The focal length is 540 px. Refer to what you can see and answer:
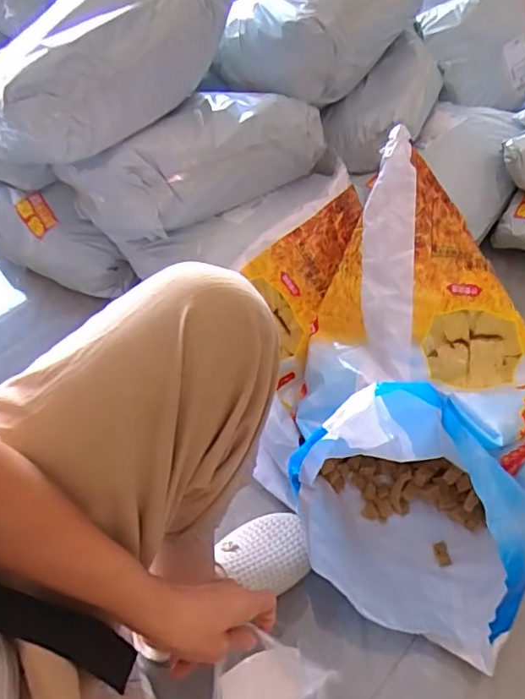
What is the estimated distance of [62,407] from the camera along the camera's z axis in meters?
0.421

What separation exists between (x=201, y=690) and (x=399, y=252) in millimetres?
566

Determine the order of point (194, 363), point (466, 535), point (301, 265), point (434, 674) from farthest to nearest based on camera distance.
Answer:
point (301, 265) → point (466, 535) → point (434, 674) → point (194, 363)

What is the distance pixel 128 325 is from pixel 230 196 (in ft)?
1.597

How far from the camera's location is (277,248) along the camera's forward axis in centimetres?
80.3

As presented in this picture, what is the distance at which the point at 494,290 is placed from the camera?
0.658 metres

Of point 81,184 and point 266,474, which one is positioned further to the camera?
point 81,184

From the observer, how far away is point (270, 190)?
0.897 meters

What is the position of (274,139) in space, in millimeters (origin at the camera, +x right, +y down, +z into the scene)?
(19, -330, 832)

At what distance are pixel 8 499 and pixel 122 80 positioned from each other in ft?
1.877

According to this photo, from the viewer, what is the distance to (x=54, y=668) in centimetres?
39.5

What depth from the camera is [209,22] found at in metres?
0.764

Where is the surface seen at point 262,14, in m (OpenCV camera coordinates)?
(0.000, -0.540, 0.848)

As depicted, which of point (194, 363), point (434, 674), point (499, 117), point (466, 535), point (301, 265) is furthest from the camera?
point (499, 117)

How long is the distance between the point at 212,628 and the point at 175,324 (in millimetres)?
240

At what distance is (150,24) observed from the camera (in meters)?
0.724

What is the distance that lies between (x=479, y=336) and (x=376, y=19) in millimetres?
543

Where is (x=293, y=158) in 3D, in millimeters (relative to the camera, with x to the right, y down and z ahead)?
(51, -310, 860)

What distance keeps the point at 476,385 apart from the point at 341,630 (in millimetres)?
338

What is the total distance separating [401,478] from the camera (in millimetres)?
738

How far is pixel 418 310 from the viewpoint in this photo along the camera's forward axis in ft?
2.164

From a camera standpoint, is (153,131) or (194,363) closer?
(194,363)

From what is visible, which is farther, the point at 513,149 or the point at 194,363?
the point at 513,149
